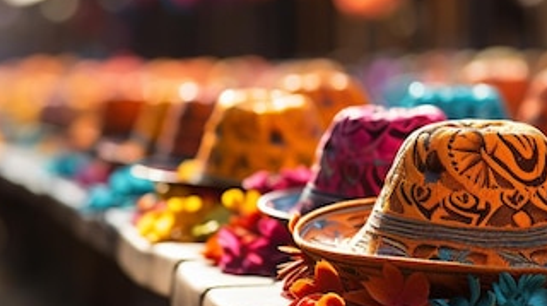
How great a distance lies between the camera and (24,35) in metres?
49.6

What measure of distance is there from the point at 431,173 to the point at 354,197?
0.70 meters

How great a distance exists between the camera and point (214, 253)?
3980 millimetres

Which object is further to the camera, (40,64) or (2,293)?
(40,64)

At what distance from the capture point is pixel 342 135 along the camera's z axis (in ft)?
12.0

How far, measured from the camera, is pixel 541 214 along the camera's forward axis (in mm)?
2913

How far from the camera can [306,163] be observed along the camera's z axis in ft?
15.1

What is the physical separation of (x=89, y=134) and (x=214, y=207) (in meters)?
3.90

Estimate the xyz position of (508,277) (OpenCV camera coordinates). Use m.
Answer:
(0.34, 0.18, 2.76)

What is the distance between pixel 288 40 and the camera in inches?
888

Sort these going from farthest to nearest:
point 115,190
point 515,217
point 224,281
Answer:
1. point 115,190
2. point 224,281
3. point 515,217

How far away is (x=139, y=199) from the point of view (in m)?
5.67

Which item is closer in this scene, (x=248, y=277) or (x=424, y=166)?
(x=424, y=166)

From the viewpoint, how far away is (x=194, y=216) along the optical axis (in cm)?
456

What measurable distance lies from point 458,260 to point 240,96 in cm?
199

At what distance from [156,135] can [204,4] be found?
58.7 feet

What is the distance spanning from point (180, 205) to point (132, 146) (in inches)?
86.6

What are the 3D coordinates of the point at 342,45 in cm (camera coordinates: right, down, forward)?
(72, -113, 2006)

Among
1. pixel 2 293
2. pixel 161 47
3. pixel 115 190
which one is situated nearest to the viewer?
pixel 115 190

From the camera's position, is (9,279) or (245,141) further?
(9,279)

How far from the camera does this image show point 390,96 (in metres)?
6.35

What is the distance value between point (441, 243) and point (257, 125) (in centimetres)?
177

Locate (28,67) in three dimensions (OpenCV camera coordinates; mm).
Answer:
(-2440, -850, 19128)
